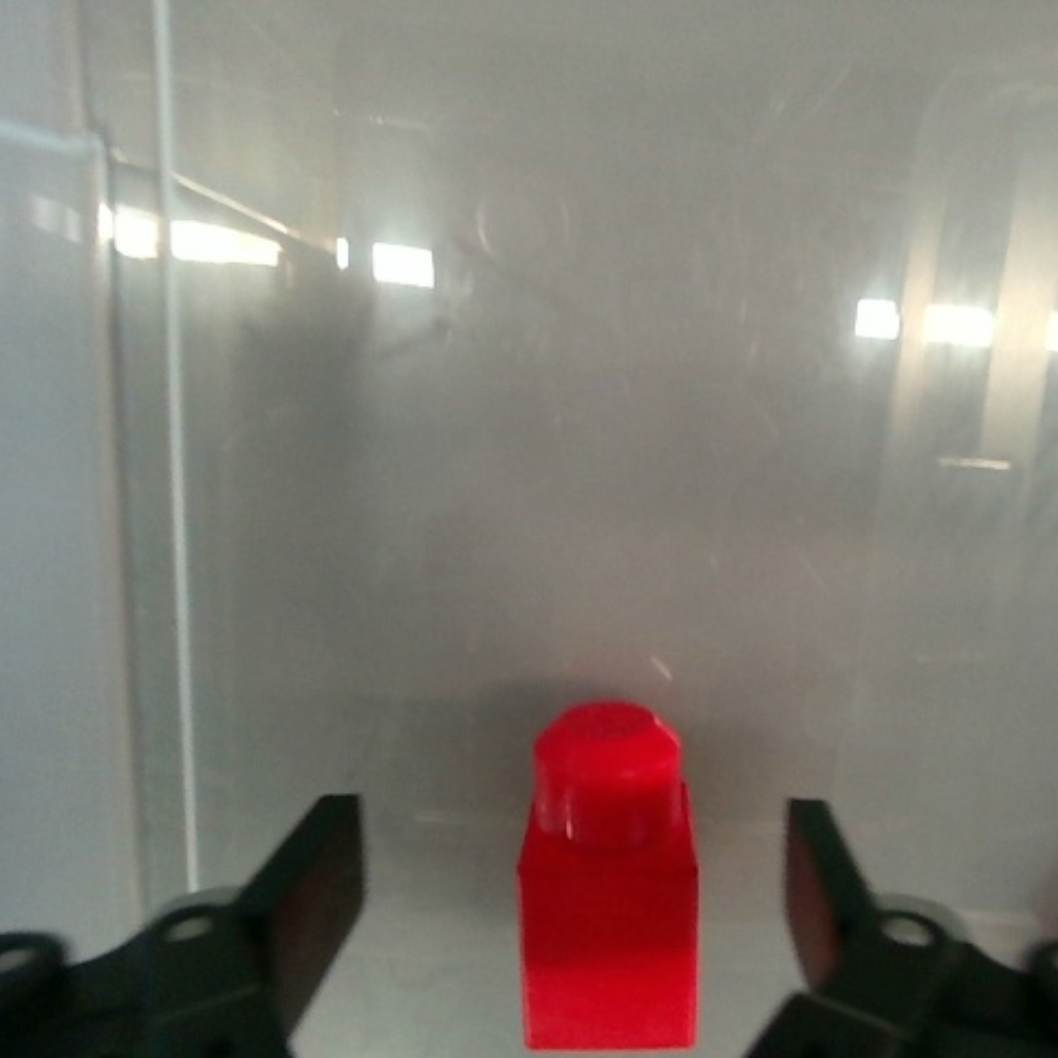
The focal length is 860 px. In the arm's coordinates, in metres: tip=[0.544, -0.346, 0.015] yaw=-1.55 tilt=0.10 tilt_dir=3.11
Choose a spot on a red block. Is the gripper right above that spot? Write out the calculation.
Red block: pixel (609, 926)
Where the gripper would land: (572, 861)
Error right in the image ≈ 0.007 m
Error up in the image ≈ 0.001 m
Image right, in the arm's axes = (cos(yaw), sin(yaw)) = (cos(-1.55), sin(-1.55)) = (0.021, -1.000)
Image up, in the arm's axes = (-sin(yaw), cos(yaw)) = (1.000, 0.021)
Move = error right × image right + error up × image up = 0.007 × (0.021, -1.000) + 0.001 × (1.000, 0.021) = (0.001, -0.007) m
Goal = tip + move = (0.544, -0.346) + (0.001, -0.007) = (0.545, -0.353) m
Length of the move = √(0.001² + (-0.007)²) = 0.007 m
Lined up (within 0.02 m)? 0.007 < 0.02, so yes
